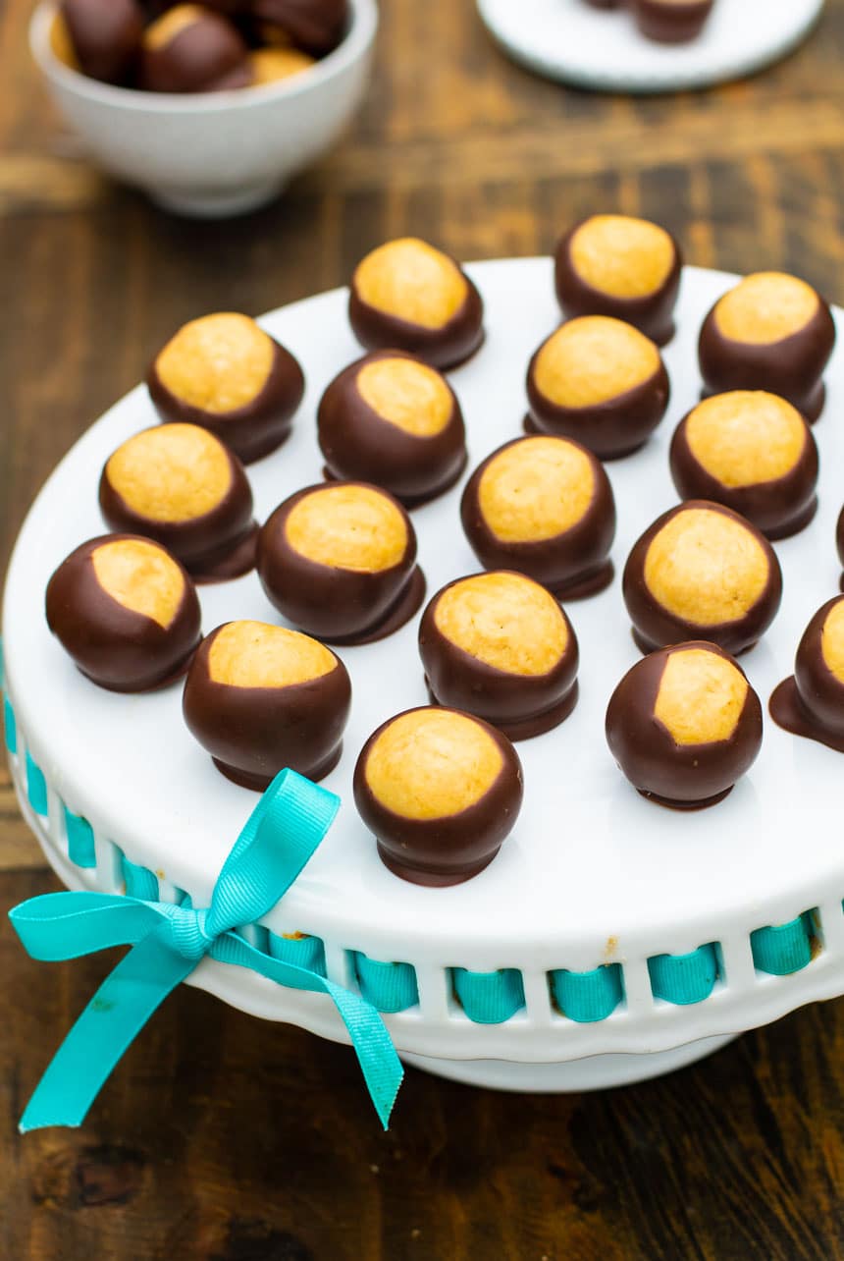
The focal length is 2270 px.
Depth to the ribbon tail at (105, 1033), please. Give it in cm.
43.6cm
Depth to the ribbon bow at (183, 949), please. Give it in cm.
41.8cm
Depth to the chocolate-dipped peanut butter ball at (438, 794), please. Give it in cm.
40.3cm
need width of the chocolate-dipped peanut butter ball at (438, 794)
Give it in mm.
32mm
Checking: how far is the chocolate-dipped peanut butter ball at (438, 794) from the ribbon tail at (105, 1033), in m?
0.087m
